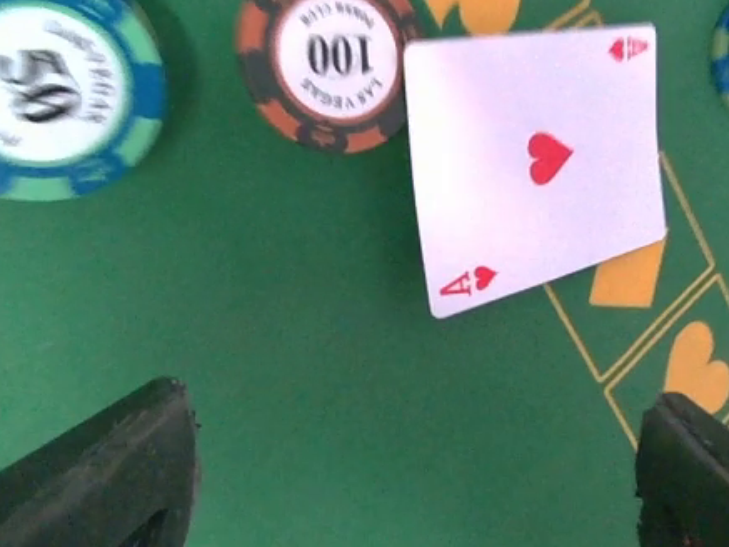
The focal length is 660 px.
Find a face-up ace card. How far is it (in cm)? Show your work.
Position in the image: (532, 125)
Edges: (528, 34), (546, 280)
Size in pixels = √((546 - 528)² + (280 - 34)²) = 247 px
True size ≈ 6.2 cm
Depth = focal length × true size / size in pixels = 660 × 6.2 / 247 = 16.6 cm
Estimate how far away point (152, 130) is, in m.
0.118
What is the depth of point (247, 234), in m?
0.139
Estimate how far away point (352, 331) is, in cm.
15.0
